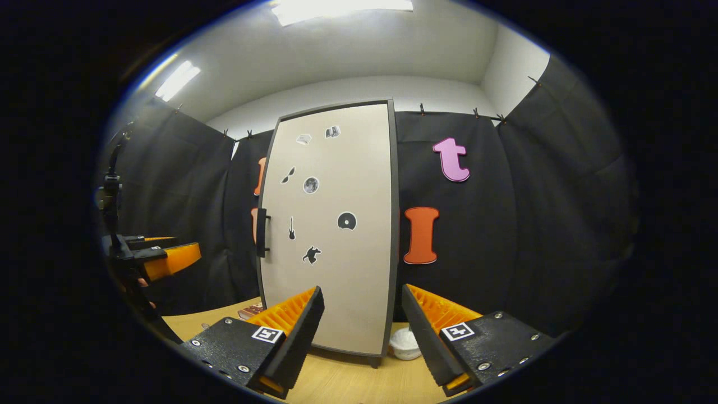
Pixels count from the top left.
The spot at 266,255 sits 39 cm from the camera.
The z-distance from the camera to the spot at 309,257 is 38 cm.
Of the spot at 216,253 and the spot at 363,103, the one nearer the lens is the spot at 363,103.
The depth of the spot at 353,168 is 39 cm.
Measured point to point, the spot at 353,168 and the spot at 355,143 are 7 cm apart.
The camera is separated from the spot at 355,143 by 40 cm.
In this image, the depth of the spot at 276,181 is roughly 42 cm.
